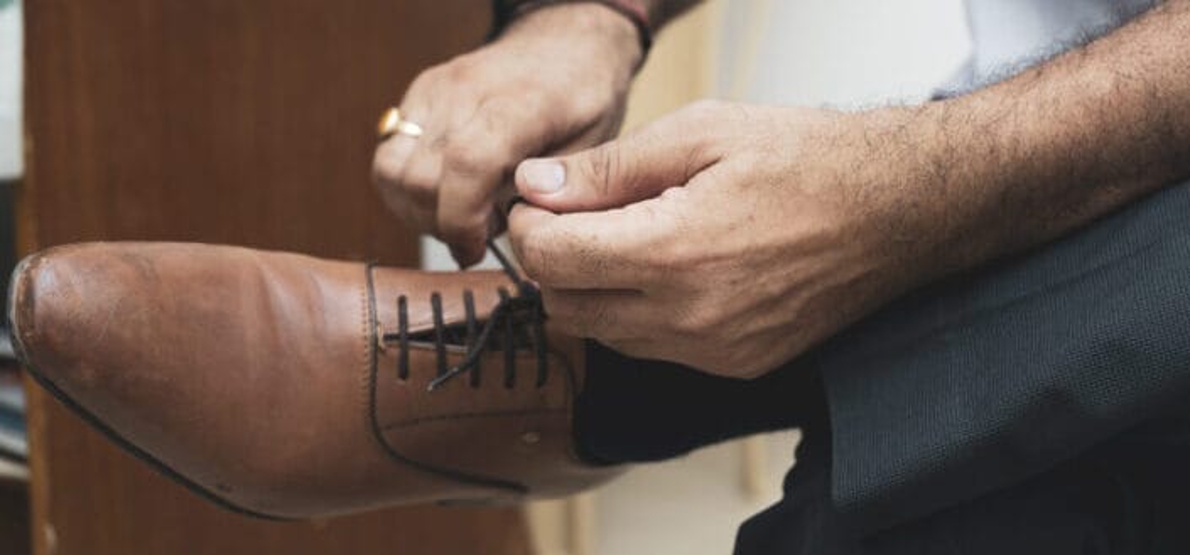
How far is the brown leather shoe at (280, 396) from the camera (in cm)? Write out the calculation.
Edge pixels: (11, 331), (580, 389)
Actual size across the view ≈ 21.5 cm
Apparent size = √((580 - 11)² + (389 - 331)²) = 572 px
Focal length ≈ 2480 px
Distance = focal length × actual size / apparent size = 2480 × 21.5 / 572 = 93.2 cm
